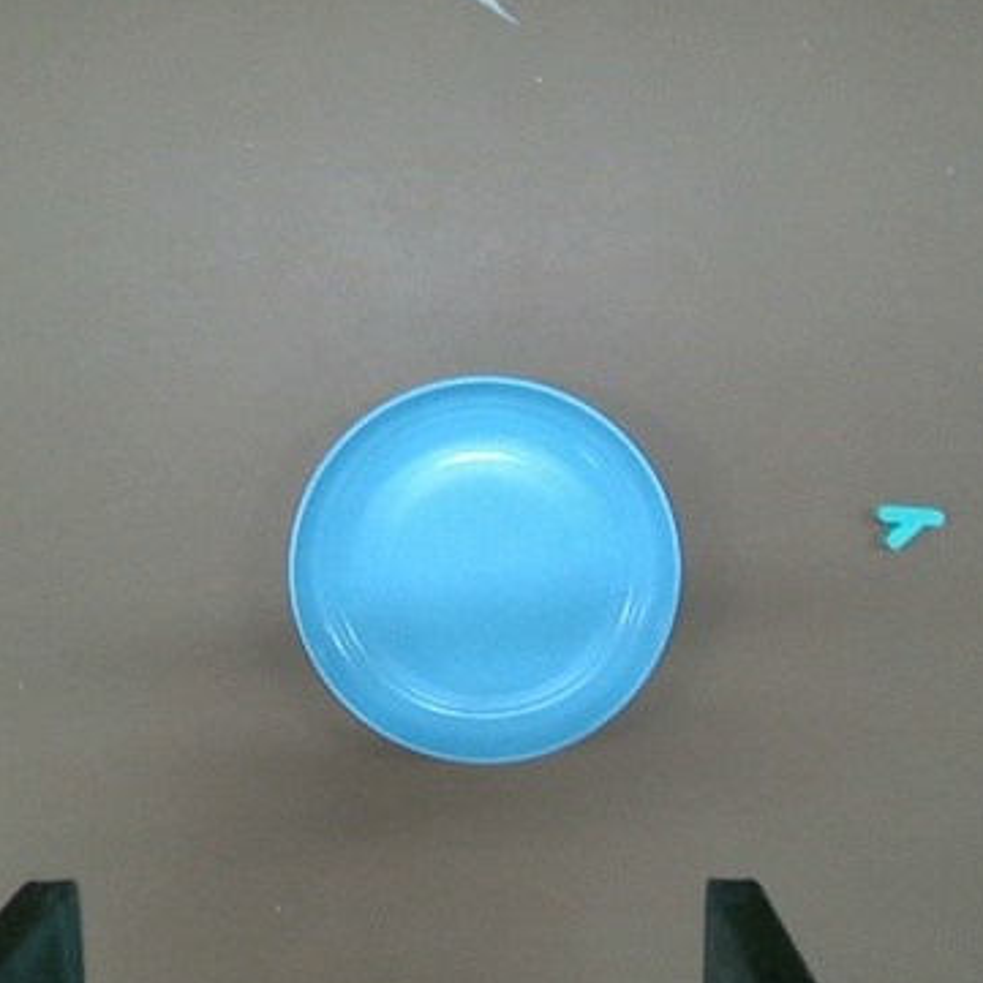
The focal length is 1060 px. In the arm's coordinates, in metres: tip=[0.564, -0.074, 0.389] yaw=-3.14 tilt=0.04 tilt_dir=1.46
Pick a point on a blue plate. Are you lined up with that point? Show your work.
Blue plate: at (488, 535)
Going straight down, the gripper lands at: (447, 528)
Offset right in the image ≈ 0.021 m
Offset up in the image ≈ -0.004 m
Image right, in the arm's axes = (cos(yaw), sin(yaw)) = (cos(-3.14), sin(-3.14)) = (-1.000, -0.002)
Image up, in the arm's axes = (-sin(yaw), cos(yaw)) = (0.002, -1.000)
Move = offset right × image right + offset up × image up = 0.021 × (-1.000, -0.002) + (-0.004) × (0.002, -1.000) = (-0.021, 0.004) m
Goal = tip + move = (0.564, -0.074) + (-0.021, 0.004) = (0.543, -0.070) m
Length of the move = √((-0.021)² + 0.004²) = 0.021 m
Lined up (within 0.02 m)? 0.021 ≥ 0.02, so no
